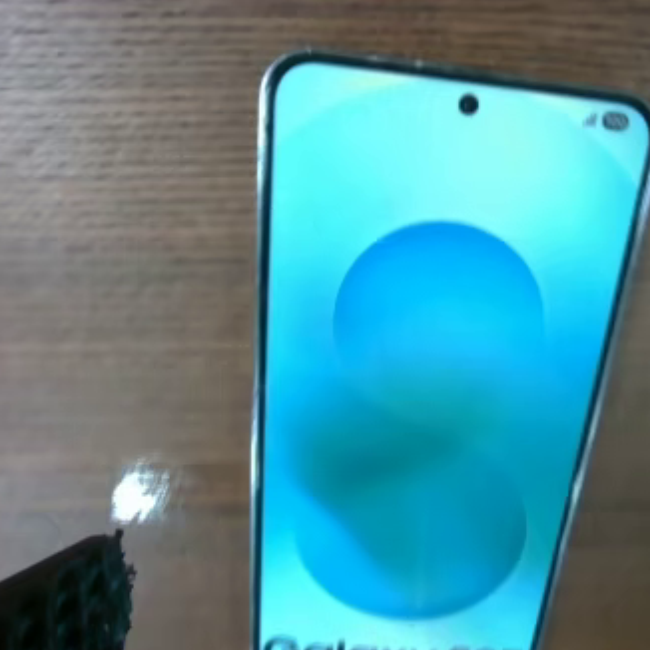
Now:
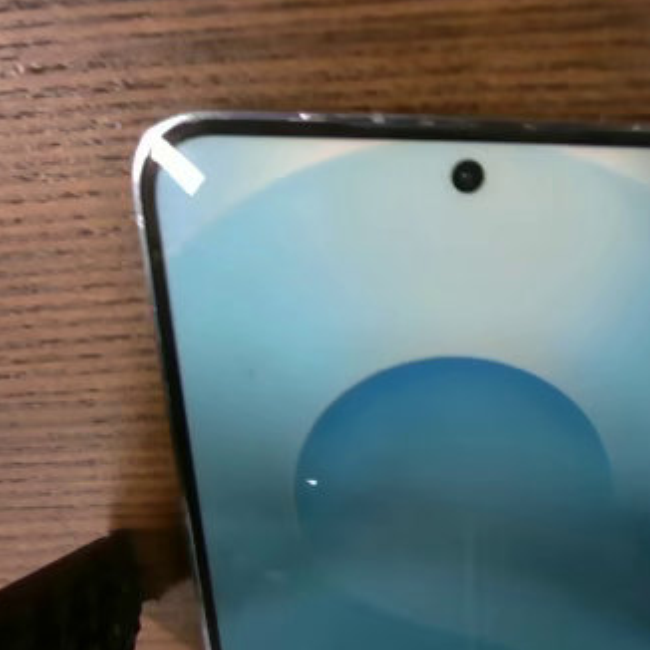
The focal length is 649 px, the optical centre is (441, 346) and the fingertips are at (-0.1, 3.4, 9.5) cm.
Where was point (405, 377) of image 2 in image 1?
[417, 234]
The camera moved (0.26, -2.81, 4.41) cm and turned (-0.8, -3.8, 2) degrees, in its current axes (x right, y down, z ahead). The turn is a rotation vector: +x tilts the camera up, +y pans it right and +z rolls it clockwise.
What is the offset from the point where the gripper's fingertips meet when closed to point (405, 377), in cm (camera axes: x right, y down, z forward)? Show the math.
Match in image 1: (417, 234)
Lens distortion: small
Without the rotation = (417, 234) rotated by (0.8, 3.8, -2) degrees = (456, 225)
Shift in y = 225 − 377 = -152 px
Pixels from centre = 225 − 346 = -121 px
Depth = (focal length × move down − pixels from centre × move ahead) / shift = (649 × (-2.81) − (-121) × 4.41) / (-152) = (-1823.69 − (-533.61)) / (-152) = -1290.08 / (-152) = 8.5 cm
Right of the camera = (x − centre x) × depth / focal length = (405 − 441) × 8.5 / 649 = -0.5 cm
Down from the camera = (y − centre y) × depth / focal length = (377 − 346) × 8.5 / 649 = 0.4 cm
Offset = (right, down, depth) − fingertips = (-0.5, 0.4, 8.5) − (-0.1, 3.4, 9.5) = (-0.4, -3.0, -1.0) cm
Is that point where the fingertips would close? no
